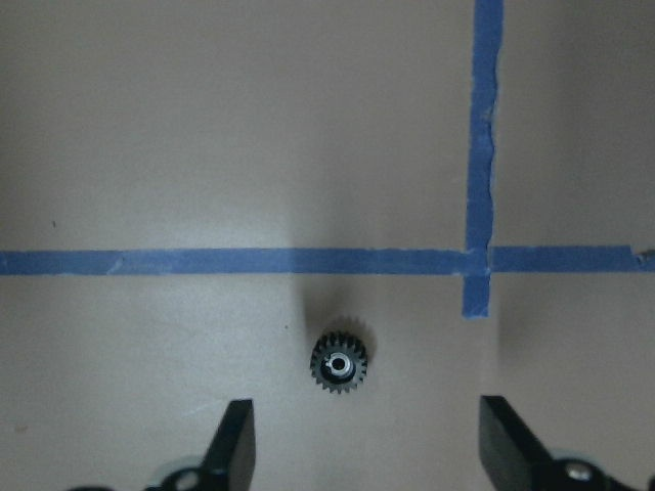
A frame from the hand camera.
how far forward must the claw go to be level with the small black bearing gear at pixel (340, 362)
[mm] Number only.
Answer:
23
